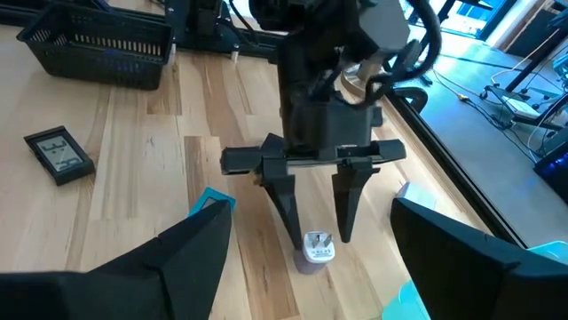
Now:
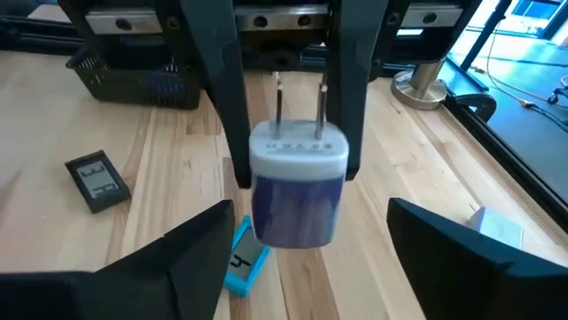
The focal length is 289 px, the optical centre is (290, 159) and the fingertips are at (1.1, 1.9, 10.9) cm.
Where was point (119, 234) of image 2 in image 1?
[85, 206]
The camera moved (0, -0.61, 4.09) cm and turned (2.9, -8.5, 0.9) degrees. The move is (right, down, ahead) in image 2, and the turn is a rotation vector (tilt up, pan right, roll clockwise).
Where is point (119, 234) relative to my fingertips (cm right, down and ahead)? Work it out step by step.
Same point in image 1: (85, 206)
Lens distortion: small
Corrected for the turn = (85, 206) rotated by (-2.9, 8.5, -0.9) degrees = (143, 219)
Disparity in x = 143 - 119 = 24 px
Pixels from centre = 143 - 290 = -147 px
Depth = (focal length * move right - pixels from centre * move ahead) / disparity = (289 * 0 - (-147) * 4.09) / 24 = (0 - (-601.23)) / 24 = 601.23 / 24 = 25.1 cm
Right of the camera ~ -15.1 cm
Down from the camera ~ 6.5 cm
From the fingertips = (right, down, depth) - fingertips = (-15.1, 6.5, 25.1) - (1.1, 1.9, 10.9) = (-16.2, 4.6, 14.2) cm
Is that point where the fingertips would close? no
